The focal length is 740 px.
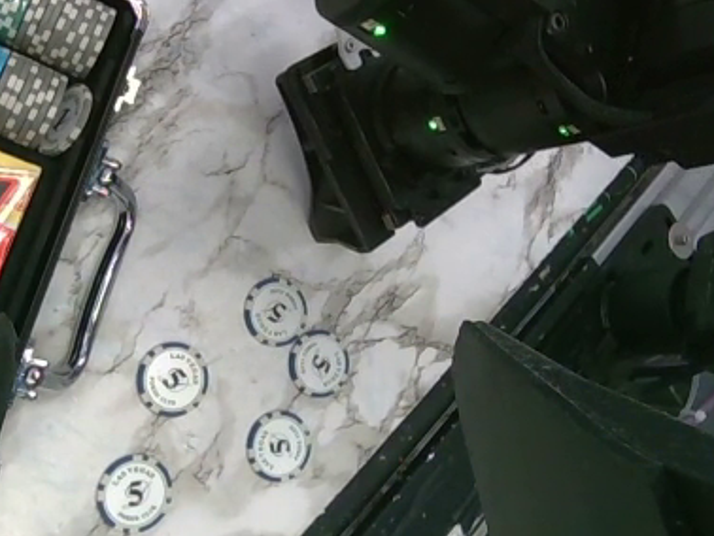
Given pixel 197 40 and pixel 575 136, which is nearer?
pixel 575 136

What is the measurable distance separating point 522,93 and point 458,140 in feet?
0.182

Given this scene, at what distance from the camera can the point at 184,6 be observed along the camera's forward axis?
16.55 inches

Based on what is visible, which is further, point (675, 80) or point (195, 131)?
point (195, 131)

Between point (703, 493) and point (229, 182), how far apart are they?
377 mm

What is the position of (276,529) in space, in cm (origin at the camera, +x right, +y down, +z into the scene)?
(-4.7, 14.9, 42.4)

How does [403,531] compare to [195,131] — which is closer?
[195,131]

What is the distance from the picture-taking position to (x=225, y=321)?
0.418 metres

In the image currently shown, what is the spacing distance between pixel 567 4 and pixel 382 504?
32.5 cm

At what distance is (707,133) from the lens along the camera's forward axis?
23.7 centimetres

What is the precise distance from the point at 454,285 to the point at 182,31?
24.2cm

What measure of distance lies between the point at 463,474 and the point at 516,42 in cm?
33.1

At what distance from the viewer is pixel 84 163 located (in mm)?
344

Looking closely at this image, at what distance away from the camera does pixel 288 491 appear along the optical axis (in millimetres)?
429

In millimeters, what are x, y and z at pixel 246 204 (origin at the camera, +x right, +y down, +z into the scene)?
(-66, -37, 432)

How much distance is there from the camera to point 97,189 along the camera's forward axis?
355mm

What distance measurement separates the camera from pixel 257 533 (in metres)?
0.417

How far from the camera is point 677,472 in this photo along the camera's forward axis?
0.079 meters

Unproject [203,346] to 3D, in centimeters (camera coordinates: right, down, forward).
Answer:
(-8.7, 4.4, 40.9)

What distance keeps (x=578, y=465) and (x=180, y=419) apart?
332mm

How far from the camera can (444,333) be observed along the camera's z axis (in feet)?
1.648

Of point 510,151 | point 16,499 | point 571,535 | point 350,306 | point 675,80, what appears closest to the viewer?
point 571,535

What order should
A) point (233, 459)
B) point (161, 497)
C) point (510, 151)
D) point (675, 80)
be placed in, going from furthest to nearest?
point (233, 459) → point (161, 497) → point (510, 151) → point (675, 80)
